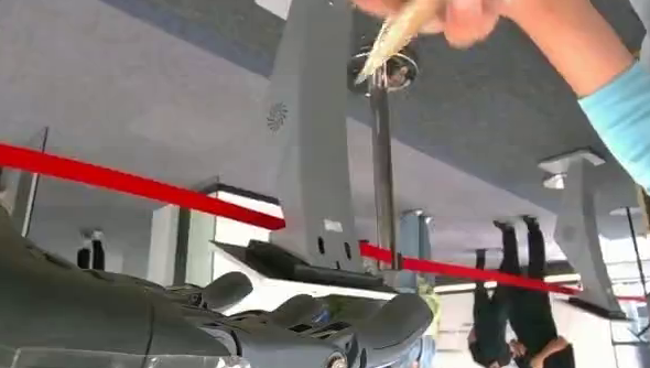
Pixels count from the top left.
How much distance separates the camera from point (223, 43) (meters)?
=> Point (223, 43) sits about 1.968 m away.
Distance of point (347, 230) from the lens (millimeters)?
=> Point (347, 230) sits about 1379 mm away.
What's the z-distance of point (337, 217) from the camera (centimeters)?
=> Maybe 136.8 cm.
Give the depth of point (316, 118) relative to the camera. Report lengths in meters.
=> The depth is 1.446 m.
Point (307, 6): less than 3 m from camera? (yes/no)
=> yes
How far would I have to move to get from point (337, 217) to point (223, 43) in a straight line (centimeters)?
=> About 101.8 cm, straight-line.
